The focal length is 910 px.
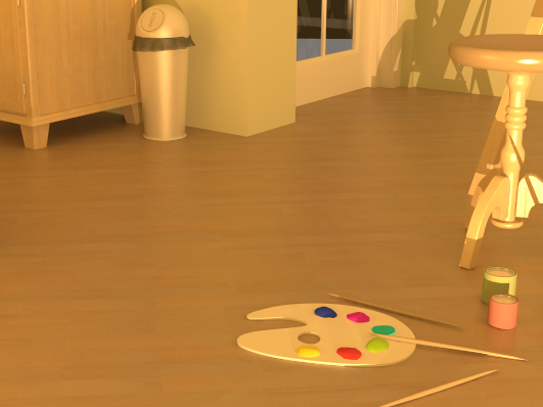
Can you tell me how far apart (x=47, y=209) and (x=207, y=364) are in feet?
3.74

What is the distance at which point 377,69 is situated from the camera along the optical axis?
187 inches

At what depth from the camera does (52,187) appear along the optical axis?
2.99 meters

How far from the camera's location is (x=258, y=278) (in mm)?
2265

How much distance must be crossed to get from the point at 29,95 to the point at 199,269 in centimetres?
146

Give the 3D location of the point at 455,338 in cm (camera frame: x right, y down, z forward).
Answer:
(38, 28, 197)

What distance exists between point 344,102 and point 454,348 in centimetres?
259

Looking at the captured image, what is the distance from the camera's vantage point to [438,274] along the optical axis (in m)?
2.31

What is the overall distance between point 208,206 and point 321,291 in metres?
0.73

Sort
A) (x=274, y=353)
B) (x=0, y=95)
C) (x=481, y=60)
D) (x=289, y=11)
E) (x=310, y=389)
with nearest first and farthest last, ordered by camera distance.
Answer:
(x=310, y=389)
(x=274, y=353)
(x=481, y=60)
(x=0, y=95)
(x=289, y=11)

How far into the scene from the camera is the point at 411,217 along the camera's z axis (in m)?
2.74

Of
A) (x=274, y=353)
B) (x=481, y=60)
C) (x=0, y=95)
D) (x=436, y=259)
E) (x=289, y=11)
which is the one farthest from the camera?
(x=289, y=11)

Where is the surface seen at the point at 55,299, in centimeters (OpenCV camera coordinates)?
(-51, 23, 212)

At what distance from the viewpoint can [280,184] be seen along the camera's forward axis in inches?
120

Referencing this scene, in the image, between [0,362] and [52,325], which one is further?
[52,325]

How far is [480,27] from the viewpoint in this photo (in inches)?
177

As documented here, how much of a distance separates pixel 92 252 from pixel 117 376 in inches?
27.9

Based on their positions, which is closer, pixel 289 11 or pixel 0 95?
pixel 0 95

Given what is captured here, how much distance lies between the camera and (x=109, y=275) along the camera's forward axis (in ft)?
7.43

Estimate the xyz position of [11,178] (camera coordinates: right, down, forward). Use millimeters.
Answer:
(-905, -87, 3092)

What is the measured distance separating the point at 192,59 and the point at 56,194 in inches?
43.6

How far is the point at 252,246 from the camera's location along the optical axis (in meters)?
2.48
